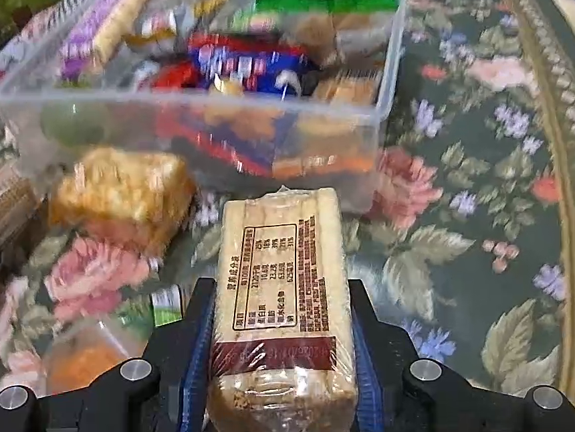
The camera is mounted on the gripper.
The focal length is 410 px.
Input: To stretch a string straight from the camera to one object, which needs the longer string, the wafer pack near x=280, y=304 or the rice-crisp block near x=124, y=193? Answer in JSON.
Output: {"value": "the rice-crisp block"}
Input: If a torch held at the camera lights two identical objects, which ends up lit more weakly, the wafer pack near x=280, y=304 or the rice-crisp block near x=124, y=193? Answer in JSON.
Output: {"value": "the rice-crisp block"}
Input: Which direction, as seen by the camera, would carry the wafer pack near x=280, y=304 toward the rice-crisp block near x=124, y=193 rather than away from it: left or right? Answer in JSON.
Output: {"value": "left"}
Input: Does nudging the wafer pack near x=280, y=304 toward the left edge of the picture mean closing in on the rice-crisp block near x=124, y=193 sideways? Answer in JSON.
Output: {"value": "yes"}
